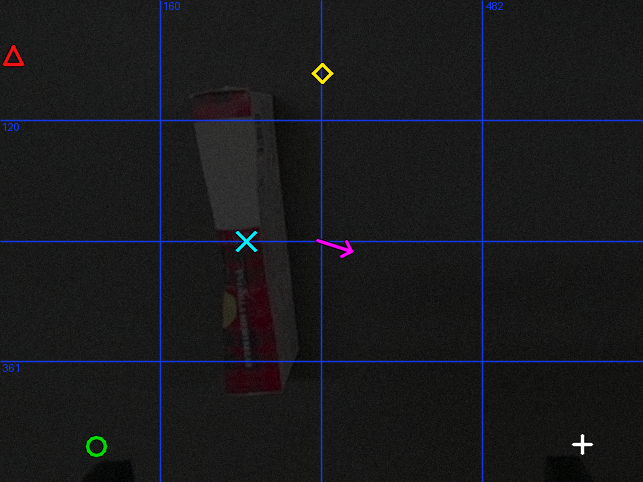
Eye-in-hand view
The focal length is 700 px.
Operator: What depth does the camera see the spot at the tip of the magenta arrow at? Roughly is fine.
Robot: 53 cm
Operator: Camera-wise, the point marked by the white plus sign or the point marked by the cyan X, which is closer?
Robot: The point marked by the cyan X
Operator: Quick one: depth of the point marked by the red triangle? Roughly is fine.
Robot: 52 cm
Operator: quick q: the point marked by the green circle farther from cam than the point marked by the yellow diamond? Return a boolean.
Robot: True
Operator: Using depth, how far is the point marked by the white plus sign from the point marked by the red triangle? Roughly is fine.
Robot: 54 cm
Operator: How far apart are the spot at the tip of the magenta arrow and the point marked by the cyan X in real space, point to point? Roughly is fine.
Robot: 10 cm
